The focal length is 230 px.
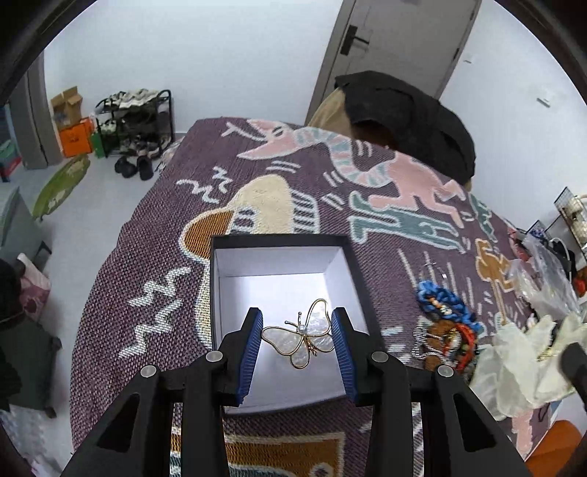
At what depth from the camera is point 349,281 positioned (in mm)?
167

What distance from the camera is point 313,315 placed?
189 millimetres

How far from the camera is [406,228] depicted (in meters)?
0.295

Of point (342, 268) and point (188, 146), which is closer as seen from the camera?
point (342, 268)

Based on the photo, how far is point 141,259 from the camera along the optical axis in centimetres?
17.4

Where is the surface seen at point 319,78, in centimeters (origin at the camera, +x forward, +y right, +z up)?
(114.4, 15.7, 115.6)

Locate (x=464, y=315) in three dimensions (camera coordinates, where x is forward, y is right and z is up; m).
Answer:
(0.196, 0.191, -0.069)

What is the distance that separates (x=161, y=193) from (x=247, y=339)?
21.9 cm

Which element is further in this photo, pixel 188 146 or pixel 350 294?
pixel 188 146

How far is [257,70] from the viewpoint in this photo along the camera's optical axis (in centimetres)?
109.6

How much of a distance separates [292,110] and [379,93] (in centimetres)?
112.0

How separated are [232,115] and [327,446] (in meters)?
1.770

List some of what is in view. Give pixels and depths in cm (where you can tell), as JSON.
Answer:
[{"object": "open black box", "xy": [216, 294]}, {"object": "butterfly brooch", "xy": [299, 339], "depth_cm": 17.5}]

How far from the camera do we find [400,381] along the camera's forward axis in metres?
0.062

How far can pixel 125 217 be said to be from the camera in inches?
40.75

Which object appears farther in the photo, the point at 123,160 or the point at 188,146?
the point at 123,160

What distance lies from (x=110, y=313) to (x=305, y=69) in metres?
1.590

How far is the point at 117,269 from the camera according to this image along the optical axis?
0.156 metres
